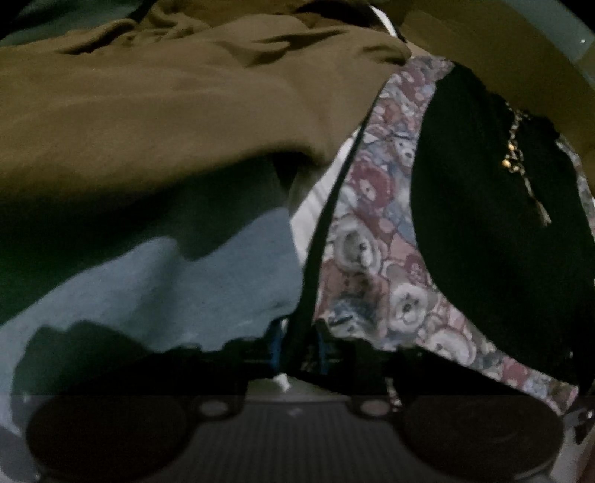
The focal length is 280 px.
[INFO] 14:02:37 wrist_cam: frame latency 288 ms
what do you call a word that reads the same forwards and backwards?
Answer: A word that reads the same both ways is called a palindrome.
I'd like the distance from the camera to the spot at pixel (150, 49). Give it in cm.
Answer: 13.3
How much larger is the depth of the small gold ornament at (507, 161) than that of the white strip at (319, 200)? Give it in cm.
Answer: 7.0
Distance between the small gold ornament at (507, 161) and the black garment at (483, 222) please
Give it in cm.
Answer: 14.2
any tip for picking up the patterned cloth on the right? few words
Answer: pinch a fold, avoid snagging the dangling cord
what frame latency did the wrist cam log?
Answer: The wrist cam logged a frame latency of 288 ms.
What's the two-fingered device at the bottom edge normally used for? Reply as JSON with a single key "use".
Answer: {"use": "gripping and picking up objects"}
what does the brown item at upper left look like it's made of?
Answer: soft fabric, maybe fleece
